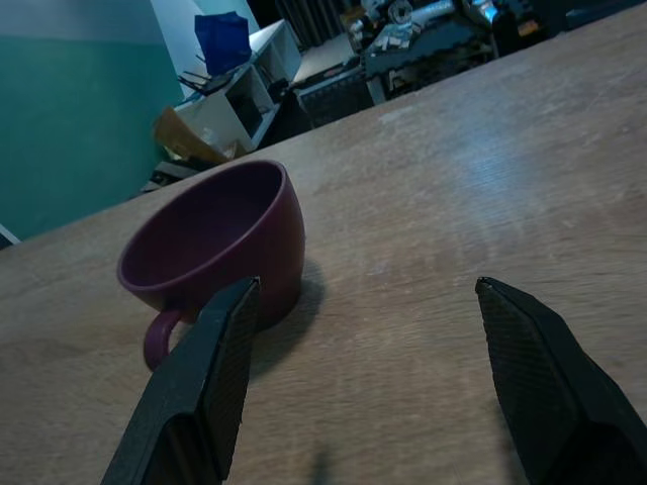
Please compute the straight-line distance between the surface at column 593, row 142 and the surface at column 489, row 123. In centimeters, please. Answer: Roughly 7.9 cm.
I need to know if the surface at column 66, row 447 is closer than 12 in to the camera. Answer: yes
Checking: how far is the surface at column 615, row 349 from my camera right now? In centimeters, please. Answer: 13.2 cm.
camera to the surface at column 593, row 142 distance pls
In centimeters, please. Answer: It's roughly 22.0 cm from the lens.
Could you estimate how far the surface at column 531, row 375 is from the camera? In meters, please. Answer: Looks like 0.077 m.
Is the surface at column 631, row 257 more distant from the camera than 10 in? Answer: no
